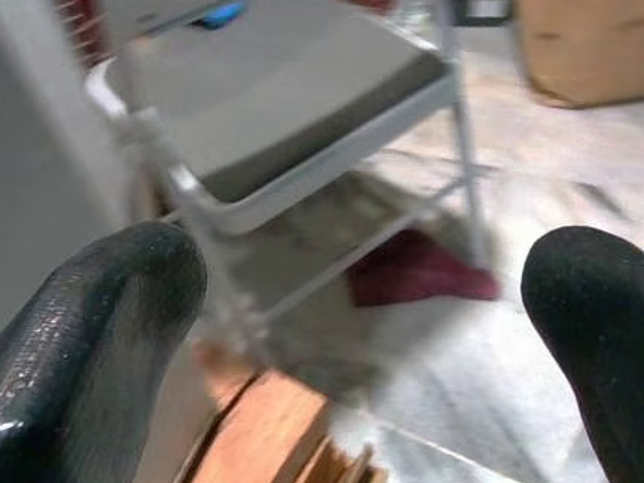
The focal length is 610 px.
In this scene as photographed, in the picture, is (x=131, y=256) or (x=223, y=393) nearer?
(x=131, y=256)

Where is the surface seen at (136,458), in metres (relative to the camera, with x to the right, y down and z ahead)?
(-0.025, 0.030, 0.085)

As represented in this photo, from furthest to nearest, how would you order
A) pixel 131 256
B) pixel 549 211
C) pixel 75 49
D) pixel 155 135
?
1. pixel 549 211
2. pixel 75 49
3. pixel 155 135
4. pixel 131 256

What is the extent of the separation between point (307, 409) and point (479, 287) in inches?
15.95

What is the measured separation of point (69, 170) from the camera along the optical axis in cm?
43.9

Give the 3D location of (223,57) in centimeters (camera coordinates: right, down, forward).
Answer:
(-13.7, -25.7, 84.1)

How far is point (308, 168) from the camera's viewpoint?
697 millimetres

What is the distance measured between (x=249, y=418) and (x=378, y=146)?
35.9 cm

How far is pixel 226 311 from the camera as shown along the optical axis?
0.780 metres

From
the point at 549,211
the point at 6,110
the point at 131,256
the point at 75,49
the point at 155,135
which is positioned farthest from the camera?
the point at 549,211

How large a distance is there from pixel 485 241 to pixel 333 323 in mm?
306

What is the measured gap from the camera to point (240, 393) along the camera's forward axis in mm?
739

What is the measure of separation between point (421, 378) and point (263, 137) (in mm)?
438

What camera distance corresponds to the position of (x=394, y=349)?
3.102ft

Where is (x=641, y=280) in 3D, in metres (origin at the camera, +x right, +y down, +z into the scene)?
(0.040, 0.005, 0.077)

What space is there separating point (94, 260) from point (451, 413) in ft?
2.802

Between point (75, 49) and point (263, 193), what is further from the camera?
point (75, 49)

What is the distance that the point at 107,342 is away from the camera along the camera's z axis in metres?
0.069

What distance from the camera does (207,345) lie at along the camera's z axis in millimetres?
795

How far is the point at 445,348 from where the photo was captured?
0.935 meters

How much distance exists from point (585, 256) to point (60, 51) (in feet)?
3.060

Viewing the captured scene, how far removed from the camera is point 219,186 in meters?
0.672

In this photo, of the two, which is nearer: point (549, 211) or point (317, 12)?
point (317, 12)
